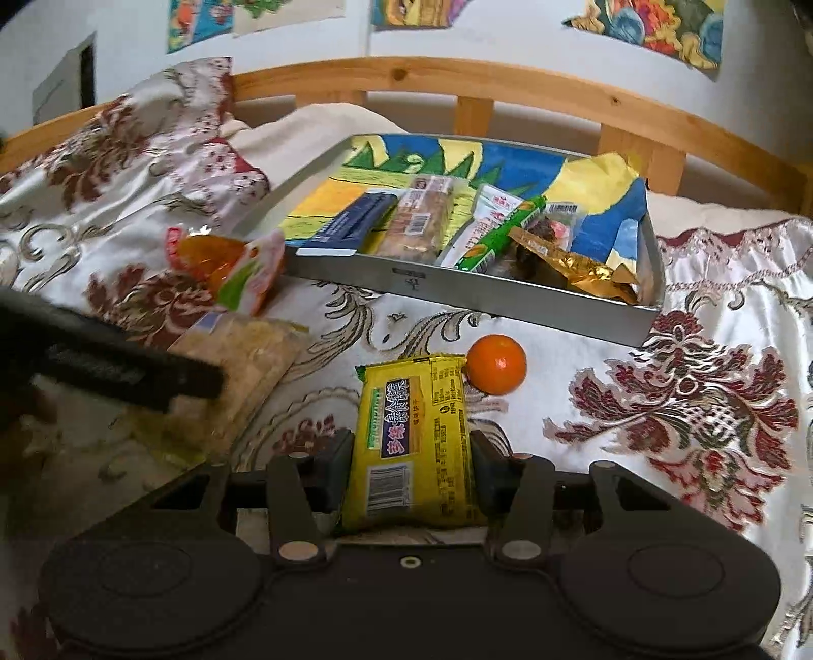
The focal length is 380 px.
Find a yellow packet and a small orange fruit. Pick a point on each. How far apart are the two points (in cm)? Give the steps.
Yellow packet: pixel (410, 470), depth ~ 12.4 cm
Small orange fruit: pixel (495, 360), depth ~ 19.3 cm
Difference across the image ~ 5.6 cm
Depth difference = 19.3 - 12.4 = 6.9 cm
Total distance = sqrt(difference across the image**2 + depth difference**2) = sqrt(5.6**2 + 6.9**2) = 8.9 cm
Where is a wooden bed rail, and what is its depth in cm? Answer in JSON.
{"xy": [656, 134], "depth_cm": 33.1}
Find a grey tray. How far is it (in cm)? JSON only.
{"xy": [585, 315], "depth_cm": 21.5}
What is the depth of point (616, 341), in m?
0.217
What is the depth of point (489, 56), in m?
0.404
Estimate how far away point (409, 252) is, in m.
0.256
